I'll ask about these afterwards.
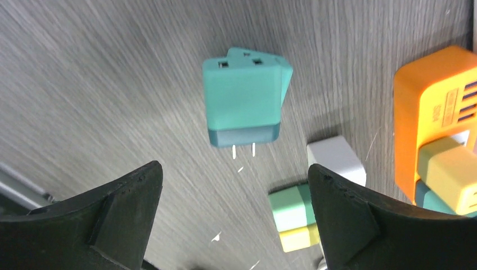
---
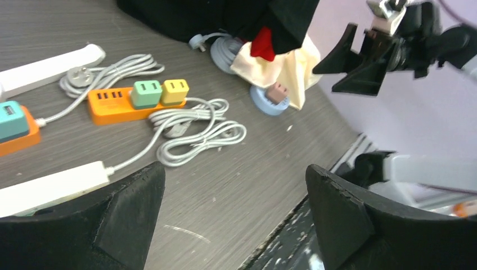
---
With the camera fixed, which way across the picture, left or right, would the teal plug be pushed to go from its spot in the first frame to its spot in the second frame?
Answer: left
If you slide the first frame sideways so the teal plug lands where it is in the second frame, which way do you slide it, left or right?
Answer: left
